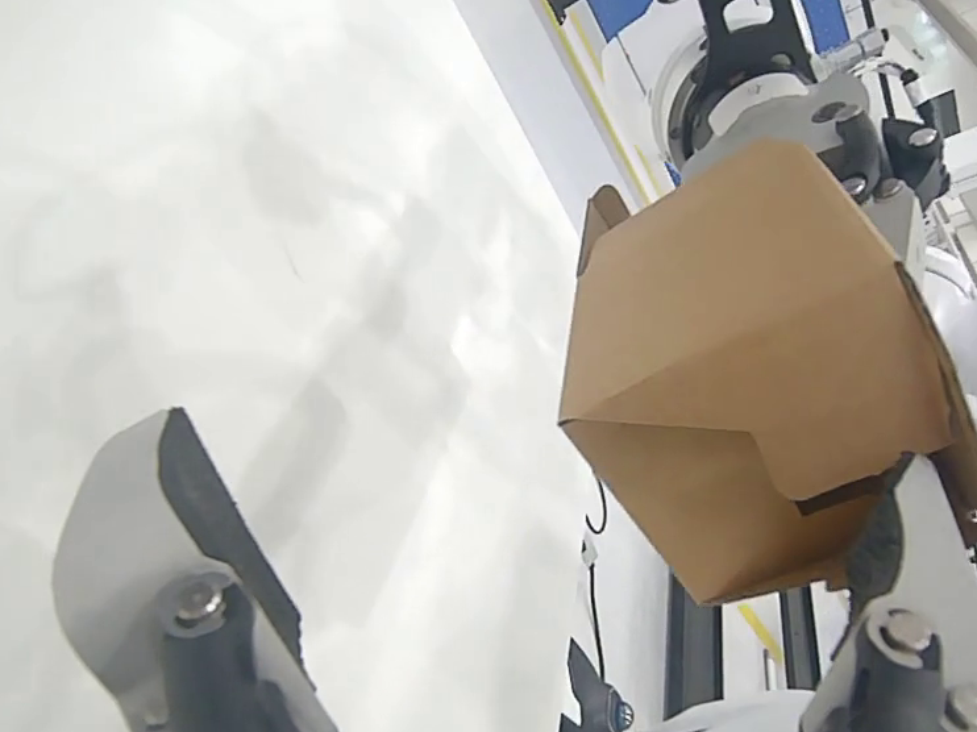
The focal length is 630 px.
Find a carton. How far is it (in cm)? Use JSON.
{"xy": [738, 383], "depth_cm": 12.7}
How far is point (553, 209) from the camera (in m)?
0.595
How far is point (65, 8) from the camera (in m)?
0.213
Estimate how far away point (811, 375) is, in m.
0.122
